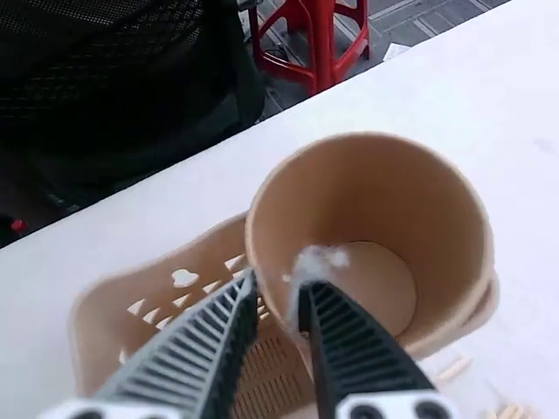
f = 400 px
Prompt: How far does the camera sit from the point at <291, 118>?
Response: 0.319 metres

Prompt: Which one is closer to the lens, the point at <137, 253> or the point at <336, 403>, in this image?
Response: the point at <336, 403>

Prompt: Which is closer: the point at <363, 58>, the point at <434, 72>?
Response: the point at <434, 72>

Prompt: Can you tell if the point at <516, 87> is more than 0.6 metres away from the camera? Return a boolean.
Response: false

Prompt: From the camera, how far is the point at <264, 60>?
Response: 1.140 metres

